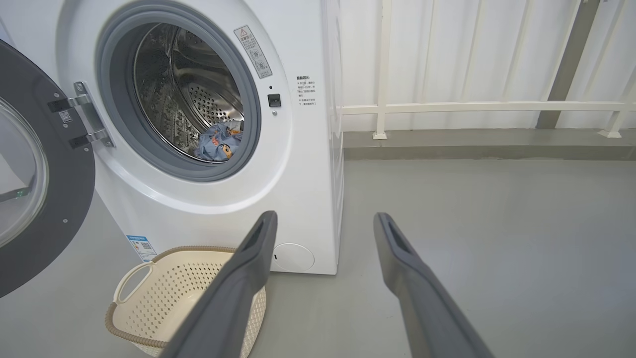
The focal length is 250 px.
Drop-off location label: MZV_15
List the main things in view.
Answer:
Washing machine, laundry basket, cloth, railing, gripper fingers
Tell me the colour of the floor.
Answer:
The floor is grey.
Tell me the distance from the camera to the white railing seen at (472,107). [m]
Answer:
1.133
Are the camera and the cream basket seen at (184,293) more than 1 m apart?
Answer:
No
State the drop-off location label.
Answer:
MZV_15
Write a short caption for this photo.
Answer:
Gripper facing an open front-loading washer
